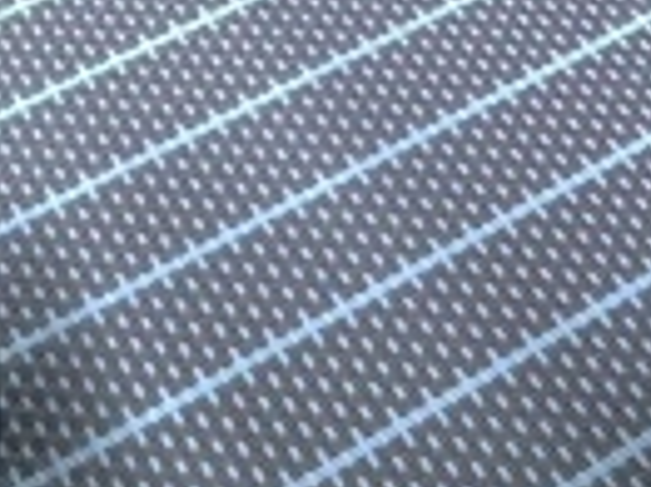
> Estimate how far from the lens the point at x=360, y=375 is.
10.5cm
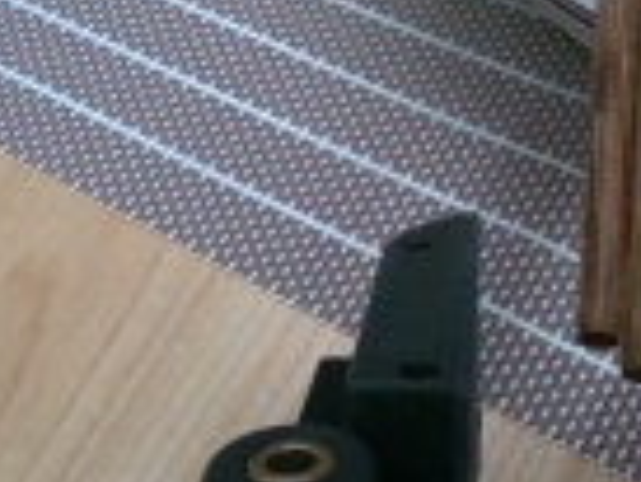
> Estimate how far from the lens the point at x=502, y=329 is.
14.0cm
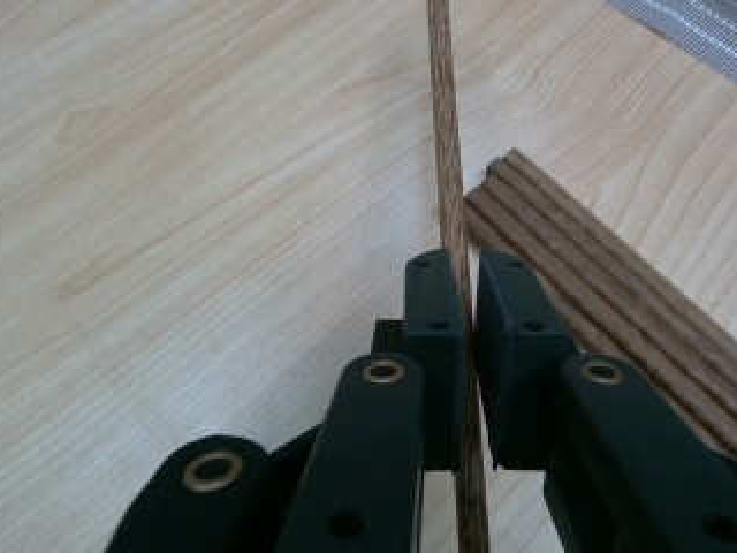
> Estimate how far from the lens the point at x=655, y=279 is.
14.6cm
